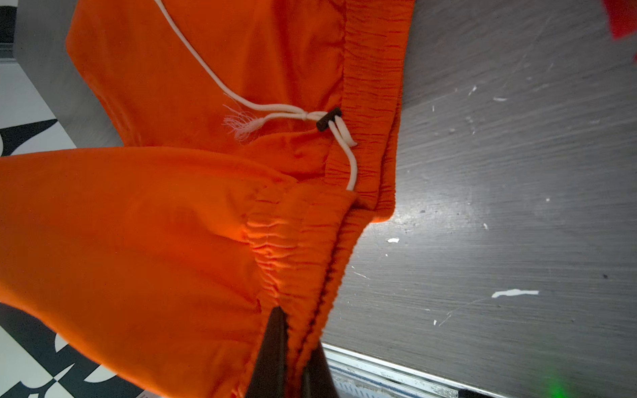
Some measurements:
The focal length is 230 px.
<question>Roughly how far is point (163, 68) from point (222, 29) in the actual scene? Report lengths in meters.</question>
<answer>0.110 m</answer>
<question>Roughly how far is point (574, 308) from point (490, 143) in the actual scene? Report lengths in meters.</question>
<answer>0.154 m</answer>
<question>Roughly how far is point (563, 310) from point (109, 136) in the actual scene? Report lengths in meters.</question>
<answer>0.714 m</answer>
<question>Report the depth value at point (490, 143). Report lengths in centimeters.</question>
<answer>17.9 cm</answer>
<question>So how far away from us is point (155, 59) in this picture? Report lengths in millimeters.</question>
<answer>272 mm</answer>
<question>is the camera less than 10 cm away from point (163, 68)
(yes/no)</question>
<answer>No</answer>
